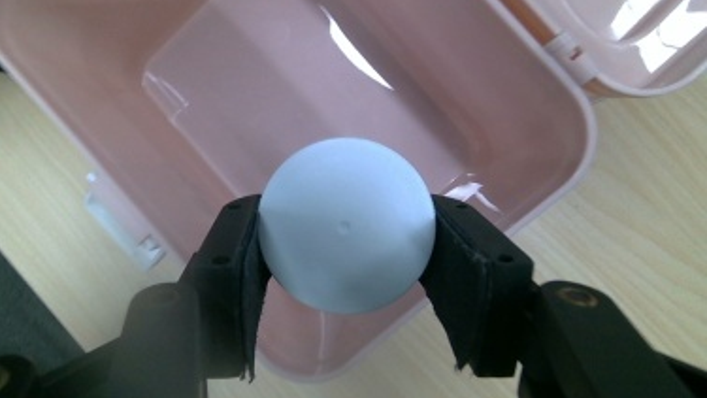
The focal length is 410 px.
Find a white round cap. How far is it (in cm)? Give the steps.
Pixel: (347, 208)
Edge pixels: (346, 138), (346, 312)
Span in pixels = 312 - 138 = 174 px
Real span: about 3.7 cm
Distance = focal length * real span / span in pixels = 410 * 3.7 / 174 = 8.7 cm
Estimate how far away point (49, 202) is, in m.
0.307
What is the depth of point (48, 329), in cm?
38.4
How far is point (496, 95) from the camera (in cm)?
20.1
